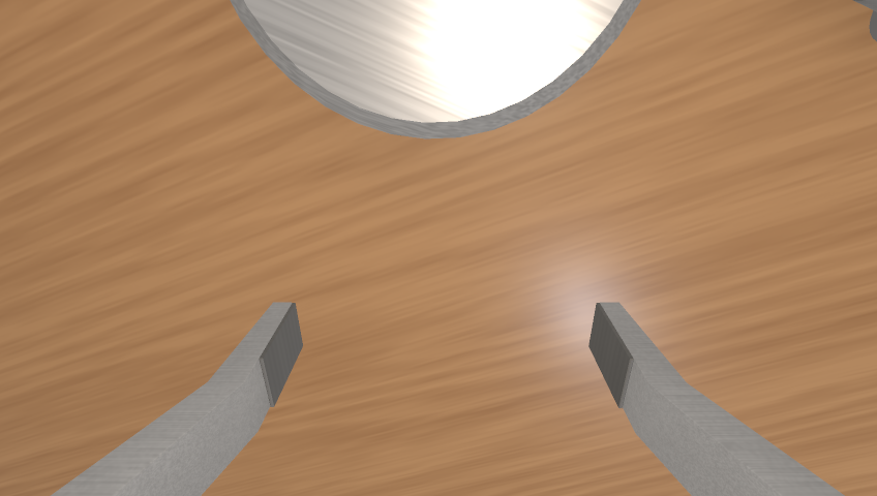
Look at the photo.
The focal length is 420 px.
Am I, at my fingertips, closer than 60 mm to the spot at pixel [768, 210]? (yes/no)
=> No.
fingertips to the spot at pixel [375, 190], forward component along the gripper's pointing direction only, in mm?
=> 47 mm.
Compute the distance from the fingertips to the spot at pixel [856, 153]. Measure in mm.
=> 128 mm.
